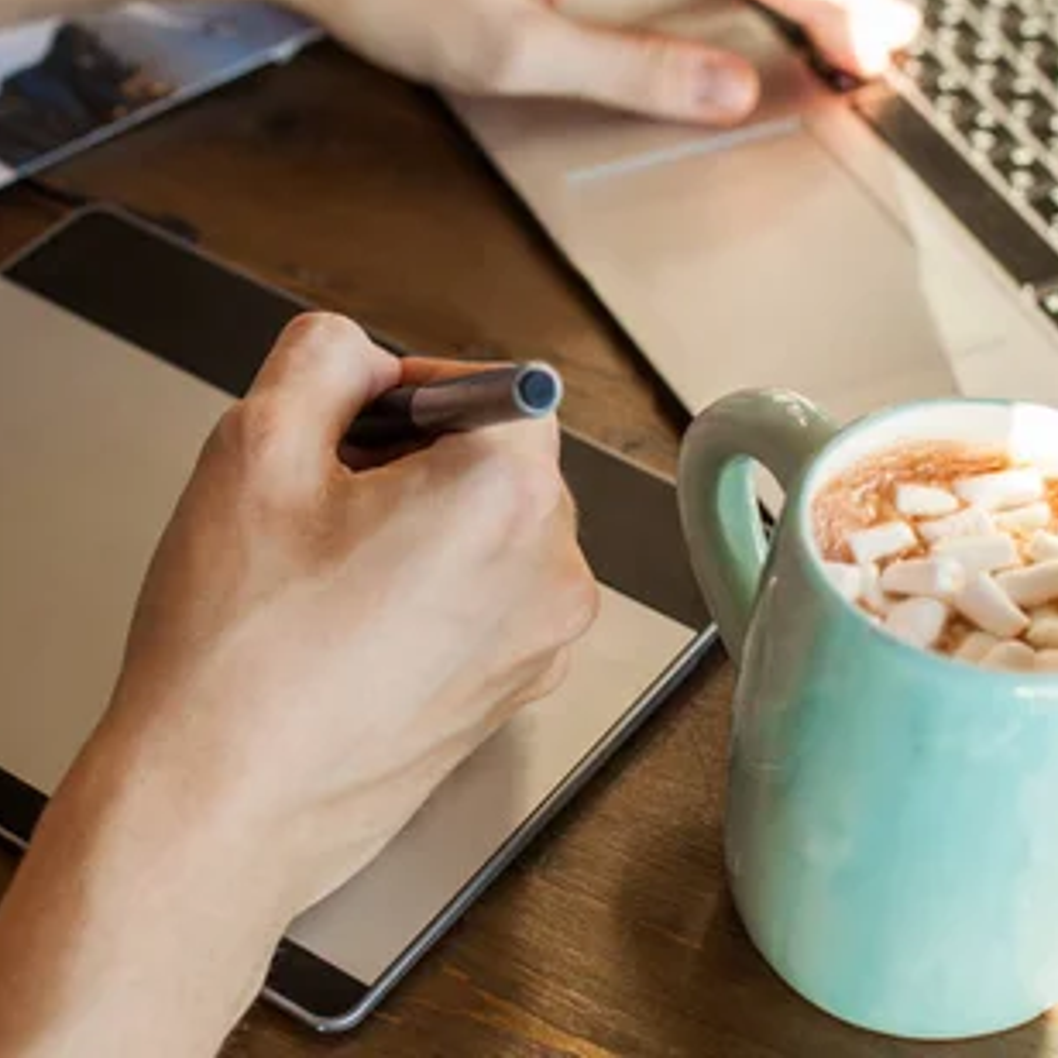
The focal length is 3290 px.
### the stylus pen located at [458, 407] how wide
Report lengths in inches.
Around 0.4 inches.

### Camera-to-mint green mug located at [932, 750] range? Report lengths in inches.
Around 21.1 inches.

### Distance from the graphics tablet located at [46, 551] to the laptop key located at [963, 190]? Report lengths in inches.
Around 8.8 inches.

